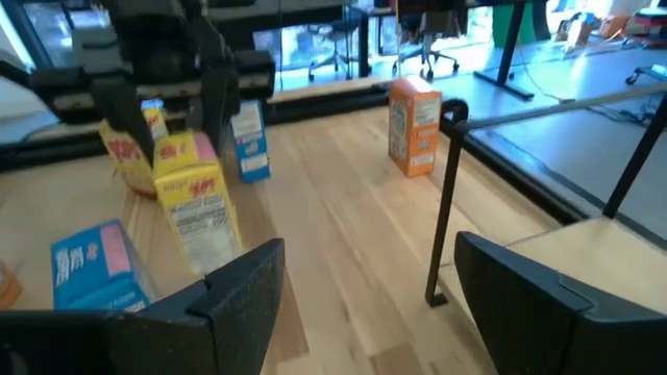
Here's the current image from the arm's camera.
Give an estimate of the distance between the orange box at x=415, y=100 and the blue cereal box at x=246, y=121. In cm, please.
About 21.8 centimeters, straight-line.
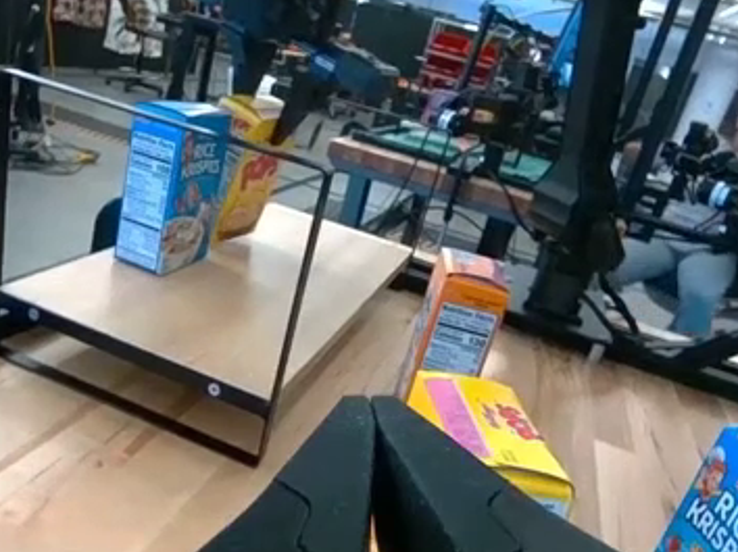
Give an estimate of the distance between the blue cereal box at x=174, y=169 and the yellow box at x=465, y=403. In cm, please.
About 30.2 centimeters, straight-line.
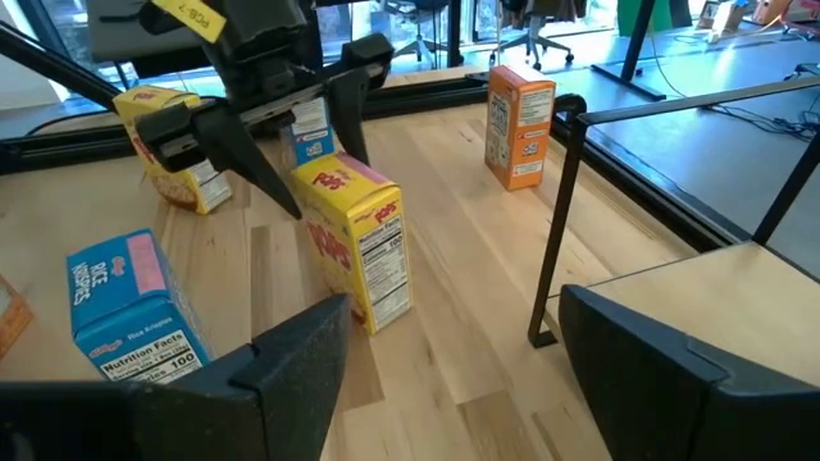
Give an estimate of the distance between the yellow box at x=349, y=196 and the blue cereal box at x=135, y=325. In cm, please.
About 13.2 centimeters, straight-line.
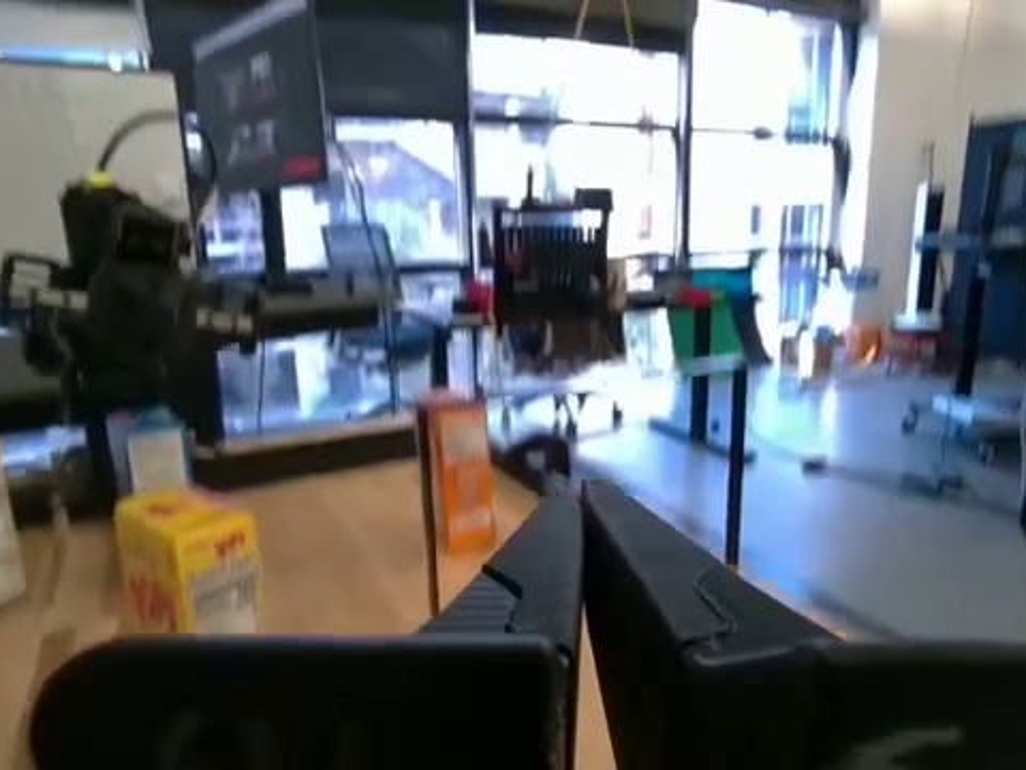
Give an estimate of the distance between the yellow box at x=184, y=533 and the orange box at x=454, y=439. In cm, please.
About 24.4 centimeters, straight-line.
